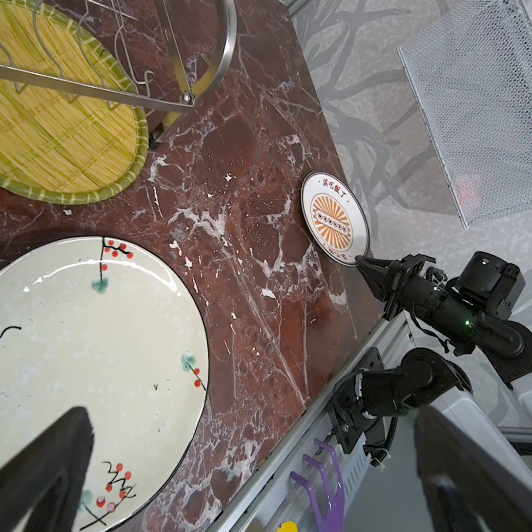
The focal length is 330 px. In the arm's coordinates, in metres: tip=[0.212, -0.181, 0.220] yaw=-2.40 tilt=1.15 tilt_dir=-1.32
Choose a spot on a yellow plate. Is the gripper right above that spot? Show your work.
Yellow plate: pixel (64, 152)
Going straight down, the gripper lands at: (29, 424)
Error right in the image ≈ -0.026 m (as if seen from straight overhead; perspective puts the point's pixel right of the landing spot)
Error up in the image ≈ 0.195 m
Image right, in the arm's axes = (cos(yaw), sin(yaw)) = (cos(-2.40), sin(-2.40)) = (-0.737, -0.675)
Image up, in the arm's axes = (-sin(yaw), cos(yaw)) = (0.675, -0.737)
Move = error right × image right + error up × image up = -0.026 × (-0.737, -0.675) + 0.195 × (0.675, -0.737) = (0.151, -0.126) m
Goal = tip + move = (0.212, -0.181) + (0.151, -0.126) = (0.363, -0.307) m
Distance to move = √(0.151² + (-0.126)²) = 0.197 m
Lined up (within 0.02 m)? 0.197 ≥ 0.02, so no
